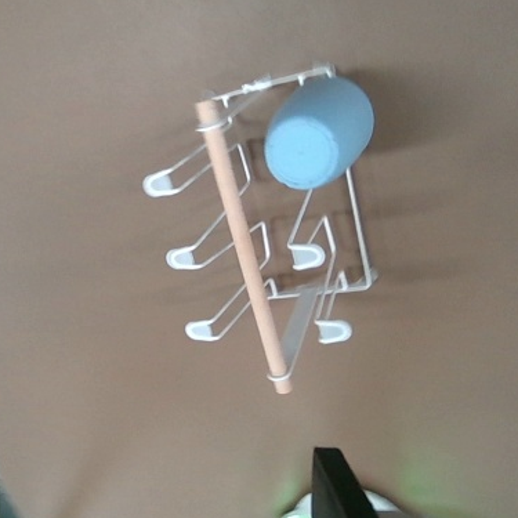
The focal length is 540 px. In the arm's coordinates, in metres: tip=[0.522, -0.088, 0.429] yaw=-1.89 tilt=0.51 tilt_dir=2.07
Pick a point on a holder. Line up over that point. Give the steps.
Holder: pixel (242, 243)
Going straight down, the gripper lands at: (332, 157)
Error right in the image ~ -0.044 m
Error up in the image ~ -0.029 m
Image right, in the arm's axes = (cos(yaw), sin(yaw)) = (cos(-1.89), sin(-1.89)) = (-0.314, -0.949)
Image up, in the arm's axes = (-sin(yaw), cos(yaw)) = (0.949, -0.314)
Move = error right * image right + error up * image up = -0.044 * (-0.314, -0.949) + (-0.029) * (0.949, -0.314) = (-0.014, 0.051) m
Goal = tip + move = (0.522, -0.088) + (-0.014, 0.051) = (0.508, -0.037) m
Length of the move = sqrt((-0.014)**2 + 0.051**2) = 0.053 m
Lined up before the move (within 0.02 m)? 0.053 >= 0.02, so no
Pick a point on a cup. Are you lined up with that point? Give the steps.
Cup: pixel (319, 134)
Going straight down, the gripper lands at: (332, 157)
Error right in the image ~ 0.006 m (as if seen from straight overhead; perspective puts the point's pixel left of the landing spot)
Error up in the image ~ 0.054 m
Image right, in the arm's axes = (cos(yaw), sin(yaw)) = (cos(-1.89), sin(-1.89)) = (-0.314, -0.949)
Image up, in the arm's axes = (-sin(yaw), cos(yaw)) = (0.949, -0.314)
Move = error right * image right + error up * image up = 0.006 * (-0.314, -0.949) + 0.054 * (0.949, -0.314) = (0.049, -0.023) m
Goal = tip + move = (0.522, -0.088) + (0.049, -0.023) = (0.571, -0.111) m
Length of the move = sqrt(0.049**2 + (-0.023)**2) = 0.054 m
Lined up (within 0.02 m)? 0.054 >= 0.02, so no
